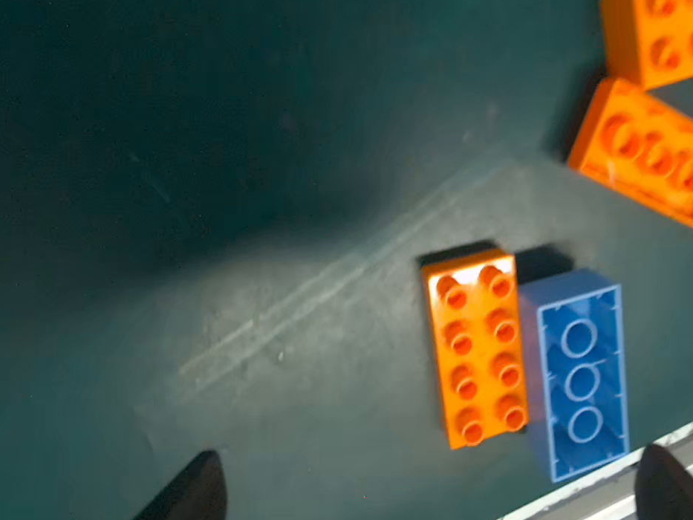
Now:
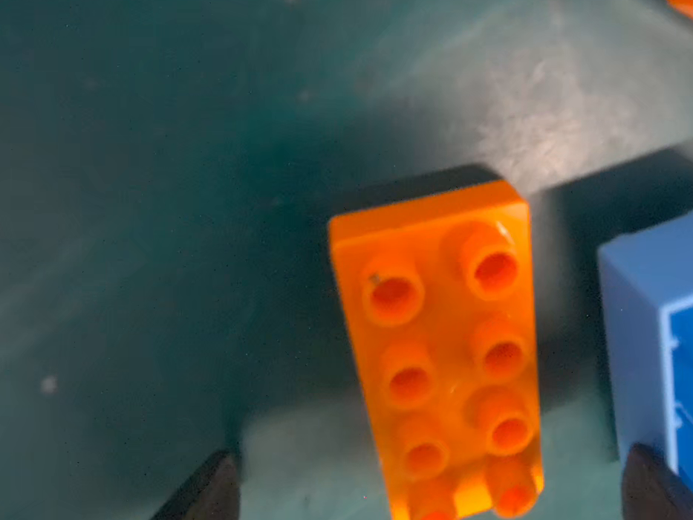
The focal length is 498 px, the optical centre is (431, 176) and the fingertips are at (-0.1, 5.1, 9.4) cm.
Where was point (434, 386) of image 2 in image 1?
[474, 348]
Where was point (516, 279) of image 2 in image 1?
[510, 291]
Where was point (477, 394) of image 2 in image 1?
[494, 355]
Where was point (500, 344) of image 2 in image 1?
[503, 325]
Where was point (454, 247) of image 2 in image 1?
[481, 276]
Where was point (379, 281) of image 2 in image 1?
[449, 292]
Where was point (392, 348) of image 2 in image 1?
[454, 327]
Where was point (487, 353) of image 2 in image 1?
[498, 331]
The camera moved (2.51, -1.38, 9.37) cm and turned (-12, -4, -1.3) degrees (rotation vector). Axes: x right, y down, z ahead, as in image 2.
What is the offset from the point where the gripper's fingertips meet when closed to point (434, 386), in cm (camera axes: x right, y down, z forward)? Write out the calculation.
Same point in image 1: (474, 348)
Lens distortion: small
Corrected for the turn = (474, 348) rotated by (12, 4, 1.3) degrees = (504, 240)
Disparity in y = 240 − 386 = -146 px
Pixels from centre = 240 − 176 = 64 px
Depth = (focal length × move down − pixels from centre × move ahead) ÷ disparity = (498 × (-1.38) − 64 × 9.37) ÷ (-146) = (-687.24 − 599.68) ÷ (-146) = -1286.92 ÷ (-146) = 8.8 cm
Right of the camera ≈ 0.1 cm
Down from the camera ≈ 3.5 cm
Offset = (right, down, depth) − fingertips = (0.1, 3.5, 8.8) − (-0.1, 5.1, 9.4) = (0.2, -1.6, -0.6) cm
Would the fingertips close on that exact spot? maybe
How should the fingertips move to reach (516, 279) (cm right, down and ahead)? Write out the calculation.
Same point in image 1: (510, 291)
Lens distortion: small, but non-square pixels can throw off triangulation
Estimated depth ≈ 7.8 cm
Right of the camera = (x − centre x) × depth ÷ focal length = (516 − 431) × 7.8 ÷ 498 = 1.3 cm
Down from the camera = (y − centre y) × depth ÷ focal length = (279 − 176) × 7.8 ÷ 498 = 1.6 cm
Offset = (right, down, depth) − fingertips = (1.3, 1.6, 7.8) − (-0.1, 5.1, 9.4) = (1.4, -3.5, -1.6) cm
Would the fingertips close on that exact spot? no
